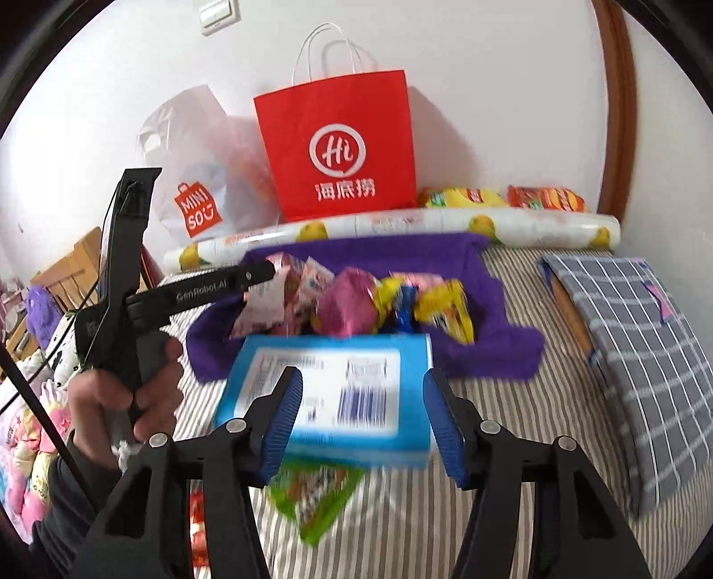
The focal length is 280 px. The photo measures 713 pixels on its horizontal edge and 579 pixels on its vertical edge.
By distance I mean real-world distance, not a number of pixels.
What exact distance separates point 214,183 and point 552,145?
643mm

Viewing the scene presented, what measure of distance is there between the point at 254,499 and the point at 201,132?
480mm

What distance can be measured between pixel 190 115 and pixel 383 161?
321 millimetres

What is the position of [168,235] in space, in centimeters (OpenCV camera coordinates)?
(-55.0, -19.1, 62.0)

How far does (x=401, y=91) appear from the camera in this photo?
0.963 feet

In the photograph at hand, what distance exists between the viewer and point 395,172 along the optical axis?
1.238 feet

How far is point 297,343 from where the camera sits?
21.2 cm

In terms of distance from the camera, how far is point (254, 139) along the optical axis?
1.420 ft

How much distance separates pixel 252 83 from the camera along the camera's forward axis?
0.37 metres

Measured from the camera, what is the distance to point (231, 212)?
41.2 cm

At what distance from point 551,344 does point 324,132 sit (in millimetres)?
405

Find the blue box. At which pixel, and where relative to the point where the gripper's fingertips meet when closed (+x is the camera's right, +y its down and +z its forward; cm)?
(329, 387), offset (-2.3, 2.0, 4.8)

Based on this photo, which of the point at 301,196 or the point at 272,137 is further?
the point at 301,196

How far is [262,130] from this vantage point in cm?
34.3

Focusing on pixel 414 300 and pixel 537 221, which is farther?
pixel 537 221

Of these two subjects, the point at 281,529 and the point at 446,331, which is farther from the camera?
the point at 446,331

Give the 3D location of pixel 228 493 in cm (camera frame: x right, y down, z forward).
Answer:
(-3.0, 4.3, 4.6)

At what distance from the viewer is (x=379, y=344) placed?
0.20 metres
